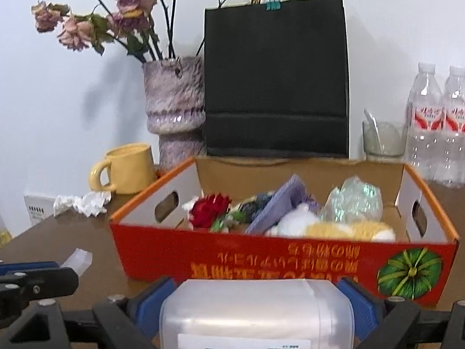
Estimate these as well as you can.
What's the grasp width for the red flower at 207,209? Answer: 1.8 inches
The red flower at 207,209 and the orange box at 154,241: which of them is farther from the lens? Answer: the red flower
